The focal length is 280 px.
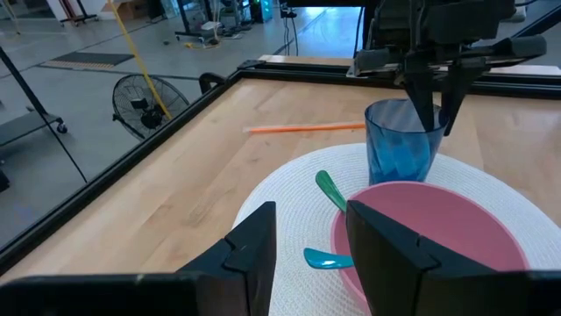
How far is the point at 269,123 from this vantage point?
565mm

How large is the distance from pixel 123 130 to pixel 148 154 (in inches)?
88.47

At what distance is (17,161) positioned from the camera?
2188 millimetres

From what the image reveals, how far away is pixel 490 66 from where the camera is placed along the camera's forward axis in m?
0.293

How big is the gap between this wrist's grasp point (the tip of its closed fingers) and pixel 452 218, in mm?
232

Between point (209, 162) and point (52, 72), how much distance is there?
4.830m

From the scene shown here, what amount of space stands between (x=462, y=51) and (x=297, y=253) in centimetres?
27.2

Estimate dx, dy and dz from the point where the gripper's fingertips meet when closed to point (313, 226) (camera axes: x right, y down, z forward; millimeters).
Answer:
(27, 62, 240)

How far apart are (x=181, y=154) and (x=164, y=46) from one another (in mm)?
4710

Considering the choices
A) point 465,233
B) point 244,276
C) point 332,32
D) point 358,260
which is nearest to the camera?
point 244,276

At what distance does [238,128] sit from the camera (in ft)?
1.840

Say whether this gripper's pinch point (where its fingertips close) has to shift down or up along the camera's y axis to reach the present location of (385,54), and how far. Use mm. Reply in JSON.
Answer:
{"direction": "up", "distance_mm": 132}

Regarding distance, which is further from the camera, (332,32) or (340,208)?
(332,32)

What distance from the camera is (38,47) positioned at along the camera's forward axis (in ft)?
14.950

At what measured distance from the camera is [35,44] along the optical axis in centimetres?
472.3

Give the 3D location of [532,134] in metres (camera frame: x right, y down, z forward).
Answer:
(0.408, -0.043, 0.459)

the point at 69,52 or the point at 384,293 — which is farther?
the point at 69,52

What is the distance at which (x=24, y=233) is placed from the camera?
0.365 meters

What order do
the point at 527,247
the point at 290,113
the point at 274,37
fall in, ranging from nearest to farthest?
the point at 527,247
the point at 290,113
the point at 274,37

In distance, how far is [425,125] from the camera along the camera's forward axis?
0.319m

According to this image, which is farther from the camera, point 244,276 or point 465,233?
point 465,233

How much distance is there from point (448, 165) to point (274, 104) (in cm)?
36.4

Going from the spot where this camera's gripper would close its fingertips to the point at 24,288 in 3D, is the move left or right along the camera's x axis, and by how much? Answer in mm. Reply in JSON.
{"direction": "left", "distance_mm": 43}

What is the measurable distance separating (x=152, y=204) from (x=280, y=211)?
0.191 meters

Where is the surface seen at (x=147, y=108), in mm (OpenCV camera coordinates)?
(-853, -332, 1783)

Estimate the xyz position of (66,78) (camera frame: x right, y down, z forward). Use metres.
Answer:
(-2.848, -1.083, 3.691)

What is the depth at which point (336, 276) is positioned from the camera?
0.970 ft
